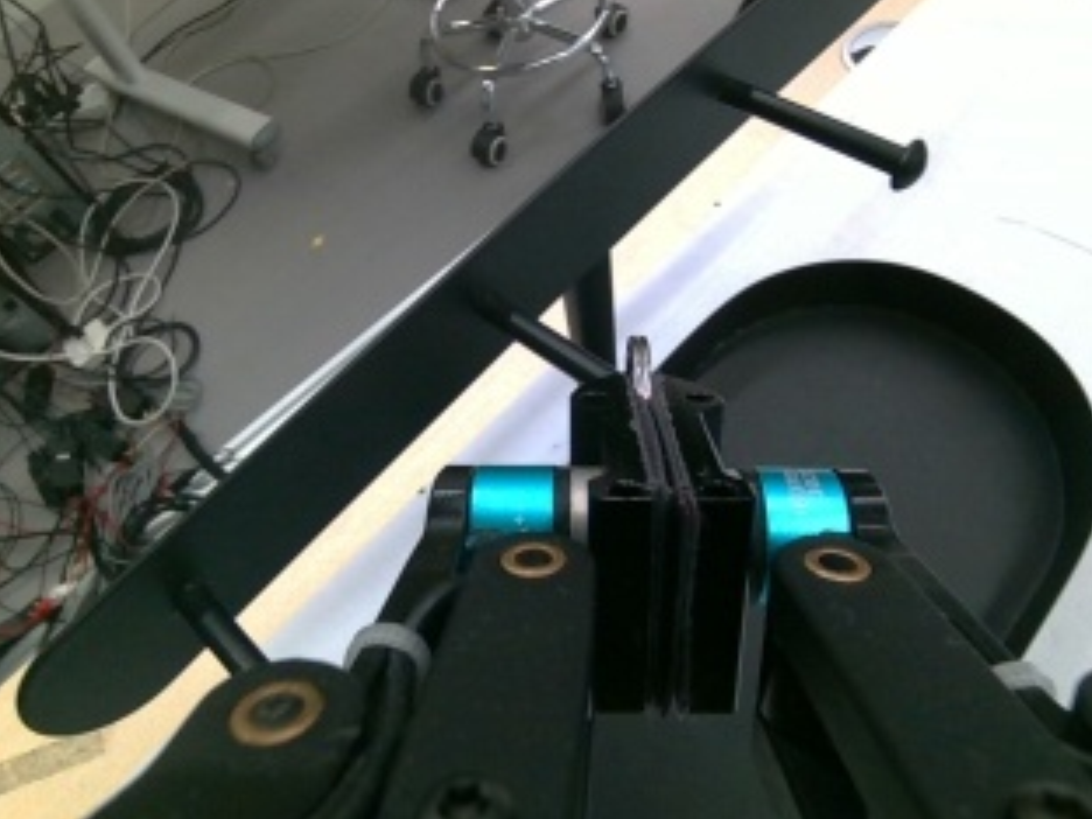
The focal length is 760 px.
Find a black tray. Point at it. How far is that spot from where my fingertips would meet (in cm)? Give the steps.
Where the fingertips would meet: pixel (631, 452), depth ≈ 11.4 cm
Black tray: pixel (880, 376), depth ≈ 31.8 cm
Forward = object depth - fingertip depth = 31.8 - 11.4 = 20.4 cm
Right of the fingertips ≈ 12.2 cm
Down from the fingertips ≈ -1.8 cm
Straight-line distance = sqrt(forward^2 + right^2 + down^2) = sqrt(20.4^2 + 12.2^2 + (-1.8)^2) = 23.8 cm
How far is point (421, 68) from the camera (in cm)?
139.3
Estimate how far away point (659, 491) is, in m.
0.08
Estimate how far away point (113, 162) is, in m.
1.46
